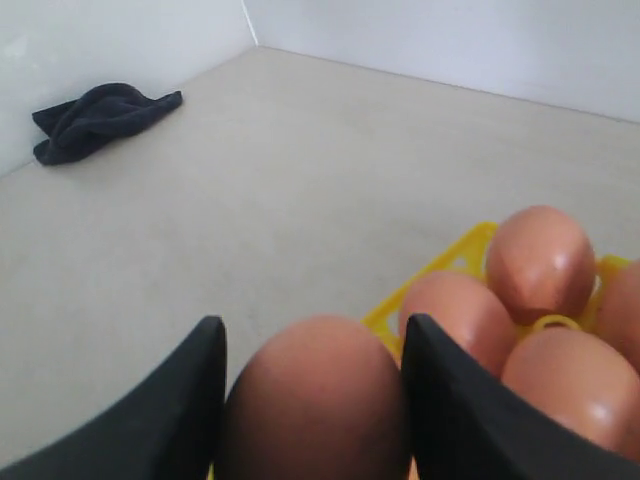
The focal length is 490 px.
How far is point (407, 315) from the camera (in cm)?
19.5
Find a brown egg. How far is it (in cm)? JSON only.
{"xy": [315, 401], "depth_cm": 9.2}
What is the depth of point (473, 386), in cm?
8.6
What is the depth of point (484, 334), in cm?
18.0
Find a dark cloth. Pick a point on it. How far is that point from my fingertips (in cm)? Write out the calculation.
Where the fingertips would meet: pixel (316, 350), depth: about 12.0 cm
Dark cloth: pixel (101, 114), depth: about 66.7 cm
Forward = object depth - fingertip depth = 66.7 - 12.0 = 54.7 cm
Right of the fingertips: about -29.0 cm
Down from the fingertips: about -17.3 cm
Distance = sqrt(forward^2 + right^2 + down^2) = sqrt(54.7^2 + (-29.0)^2 + (-17.3)^2) = 64.3 cm
